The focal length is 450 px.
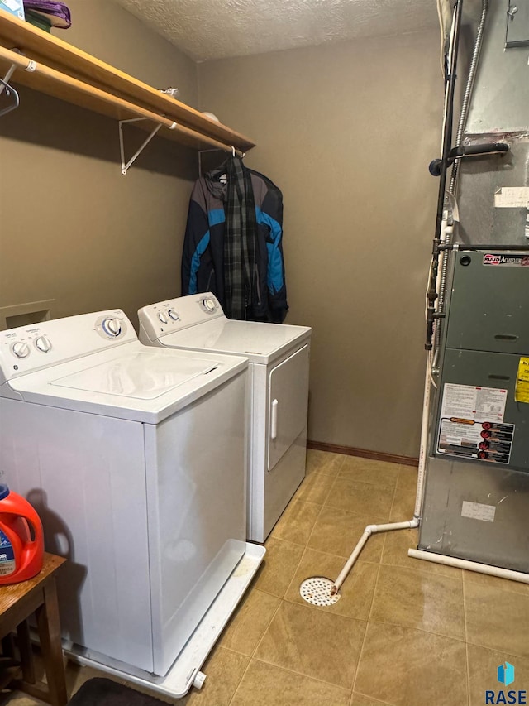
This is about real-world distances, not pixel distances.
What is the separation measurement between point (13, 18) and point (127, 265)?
1.16m

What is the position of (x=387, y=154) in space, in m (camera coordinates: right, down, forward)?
(0.67, -1.09, 2.47)

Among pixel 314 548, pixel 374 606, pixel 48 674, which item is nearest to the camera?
pixel 48 674

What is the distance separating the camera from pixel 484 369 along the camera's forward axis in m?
1.75

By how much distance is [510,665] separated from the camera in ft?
4.82

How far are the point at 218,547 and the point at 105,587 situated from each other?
0.42 meters

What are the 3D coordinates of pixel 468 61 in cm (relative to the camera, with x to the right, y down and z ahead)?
(74, -106, 164)

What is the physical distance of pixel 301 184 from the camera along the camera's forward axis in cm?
267

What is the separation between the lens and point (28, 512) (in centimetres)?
121

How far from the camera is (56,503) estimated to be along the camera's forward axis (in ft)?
4.49

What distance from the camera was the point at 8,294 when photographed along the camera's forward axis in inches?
66.9

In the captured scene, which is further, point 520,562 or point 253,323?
point 253,323

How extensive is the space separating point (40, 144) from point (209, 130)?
0.90 m

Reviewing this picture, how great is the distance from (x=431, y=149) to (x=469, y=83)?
78 cm

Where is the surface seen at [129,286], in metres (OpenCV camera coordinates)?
(-0.70, -0.34, 2.32)

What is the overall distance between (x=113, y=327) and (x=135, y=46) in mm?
1421

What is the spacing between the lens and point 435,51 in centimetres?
227

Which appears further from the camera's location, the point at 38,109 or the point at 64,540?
the point at 38,109

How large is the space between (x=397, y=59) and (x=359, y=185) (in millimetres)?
638

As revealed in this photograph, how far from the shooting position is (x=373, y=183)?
2529 mm

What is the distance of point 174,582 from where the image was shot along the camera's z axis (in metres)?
1.38

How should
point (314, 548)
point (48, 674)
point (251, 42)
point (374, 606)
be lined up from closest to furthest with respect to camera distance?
point (48, 674), point (374, 606), point (314, 548), point (251, 42)

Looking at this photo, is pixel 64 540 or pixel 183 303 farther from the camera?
pixel 183 303
